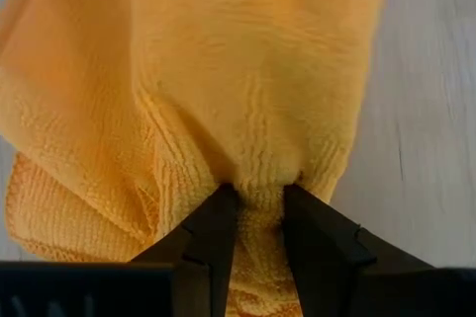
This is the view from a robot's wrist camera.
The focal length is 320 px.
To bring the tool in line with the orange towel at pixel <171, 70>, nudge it left.
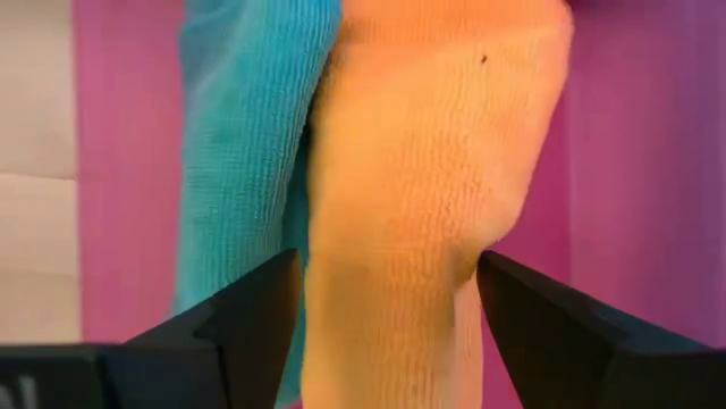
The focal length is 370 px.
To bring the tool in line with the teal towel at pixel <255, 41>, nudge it left.
